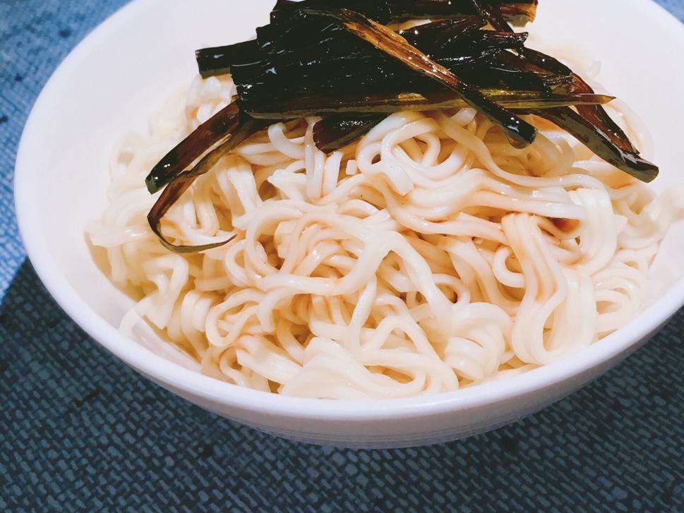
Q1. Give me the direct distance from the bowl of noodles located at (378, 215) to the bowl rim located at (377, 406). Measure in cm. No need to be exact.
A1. Approximately 6cm.

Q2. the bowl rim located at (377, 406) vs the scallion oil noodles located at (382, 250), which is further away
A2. The scallion oil noodles.

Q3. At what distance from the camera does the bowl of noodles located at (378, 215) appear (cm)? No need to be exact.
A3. Approximately 27cm.

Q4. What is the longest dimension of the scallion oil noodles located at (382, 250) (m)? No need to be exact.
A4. Approximately 0.14m.

